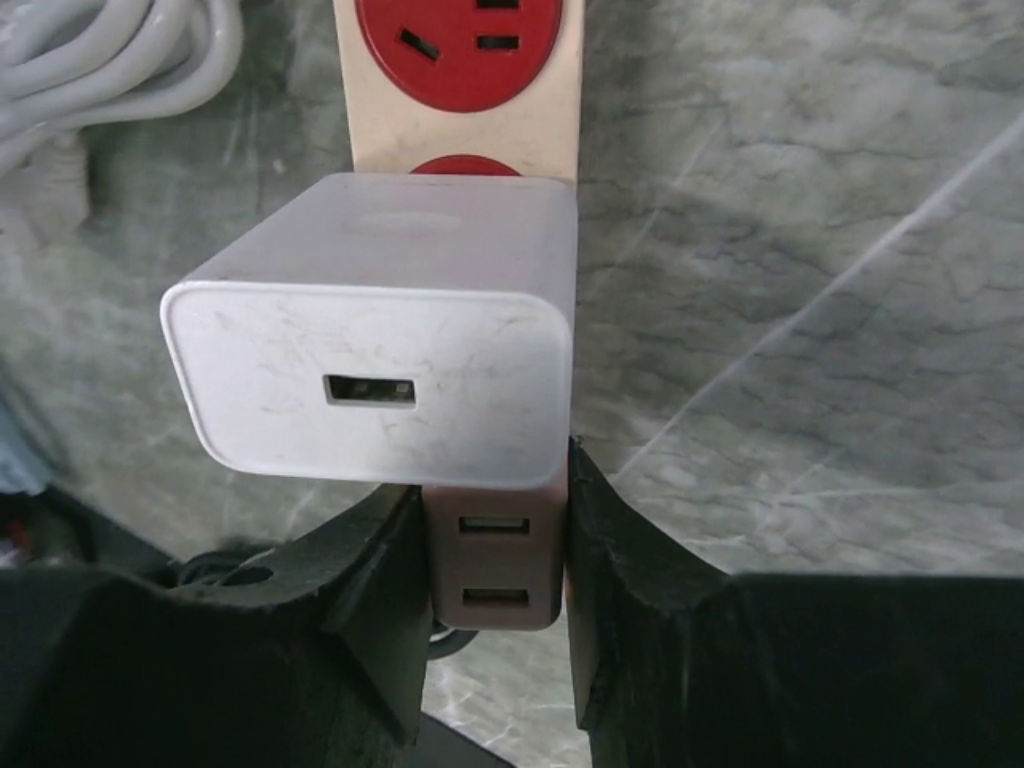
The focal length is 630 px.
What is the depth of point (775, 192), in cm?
13.5
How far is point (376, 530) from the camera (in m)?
0.09
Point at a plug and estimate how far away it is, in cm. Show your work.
Location: (378, 336)
Edge pixels: (161, 318), (572, 336)
Size in the image = sqrt((572 - 161)^2 + (336 - 318)^2) = 411 px
True size ≈ 5.3 cm
Depth = focal length * true size / size in the image = 630 * 5.3 / 411 = 8.1 cm
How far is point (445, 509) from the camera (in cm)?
10.7
